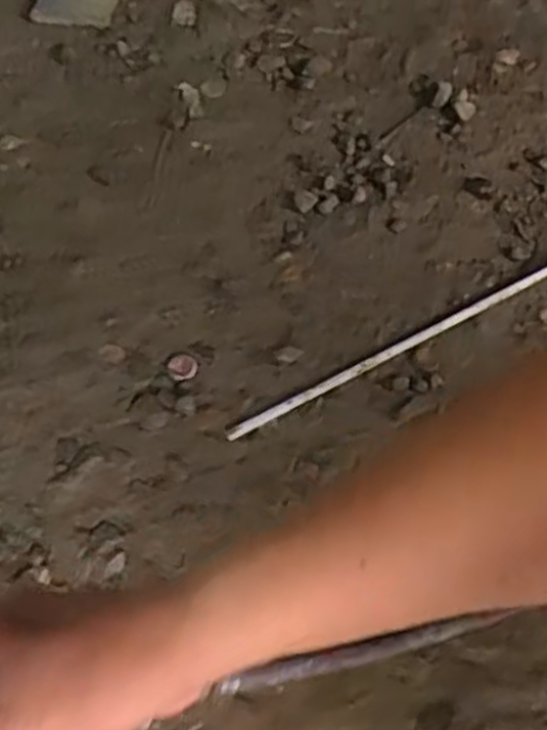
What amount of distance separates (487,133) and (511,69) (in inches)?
3.97

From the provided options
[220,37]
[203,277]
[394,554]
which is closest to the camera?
[394,554]

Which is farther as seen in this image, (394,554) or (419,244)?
(419,244)

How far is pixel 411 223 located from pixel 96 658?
23.28 inches

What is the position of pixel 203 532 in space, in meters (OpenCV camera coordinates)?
(-0.056, 0.136, 0.699)

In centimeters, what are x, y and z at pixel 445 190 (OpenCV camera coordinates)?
(18.4, -18.7, 82.6)

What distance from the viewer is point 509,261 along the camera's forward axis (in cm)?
78.7

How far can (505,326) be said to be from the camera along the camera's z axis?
29.90 inches

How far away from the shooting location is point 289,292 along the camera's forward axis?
78.4 cm

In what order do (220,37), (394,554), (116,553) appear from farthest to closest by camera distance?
(220,37) → (116,553) → (394,554)

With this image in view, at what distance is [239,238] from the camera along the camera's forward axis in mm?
818

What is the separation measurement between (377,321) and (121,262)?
0.871 feet

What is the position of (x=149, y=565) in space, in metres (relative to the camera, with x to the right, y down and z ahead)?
(-0.099, 0.159, 0.686)

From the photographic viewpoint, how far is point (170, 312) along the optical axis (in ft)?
2.572

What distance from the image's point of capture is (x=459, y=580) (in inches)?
12.22

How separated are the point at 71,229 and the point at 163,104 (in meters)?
0.188

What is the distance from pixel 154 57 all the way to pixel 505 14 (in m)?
0.437

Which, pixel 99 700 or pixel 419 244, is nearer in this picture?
pixel 99 700

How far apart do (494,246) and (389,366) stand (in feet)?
0.583

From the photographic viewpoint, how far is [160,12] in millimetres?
957

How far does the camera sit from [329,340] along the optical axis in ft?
2.501

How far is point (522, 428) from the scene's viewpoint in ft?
0.982

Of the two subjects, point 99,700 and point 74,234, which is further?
point 74,234
